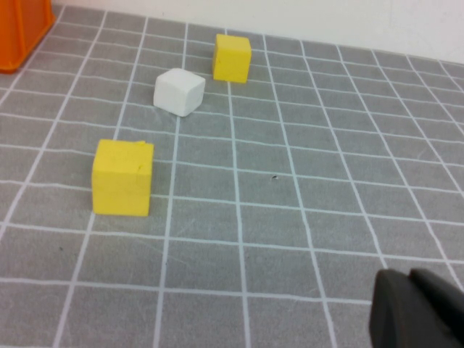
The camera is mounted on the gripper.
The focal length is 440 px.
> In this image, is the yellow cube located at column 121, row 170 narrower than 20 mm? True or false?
False
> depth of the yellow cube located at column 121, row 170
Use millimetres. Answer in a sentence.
Looking through the camera, the yellow cube located at column 121, row 170 is about 270 mm away.
